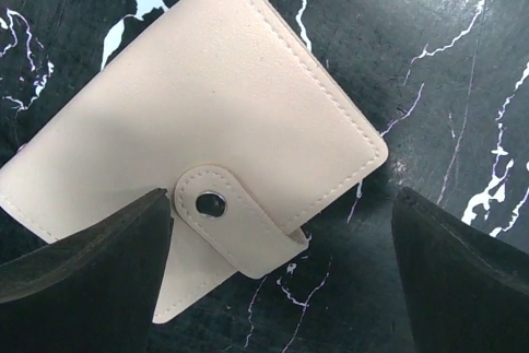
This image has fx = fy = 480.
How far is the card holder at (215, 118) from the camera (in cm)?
14.8
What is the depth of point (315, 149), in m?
0.140
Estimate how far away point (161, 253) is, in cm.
13.5
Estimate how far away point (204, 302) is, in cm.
17.8
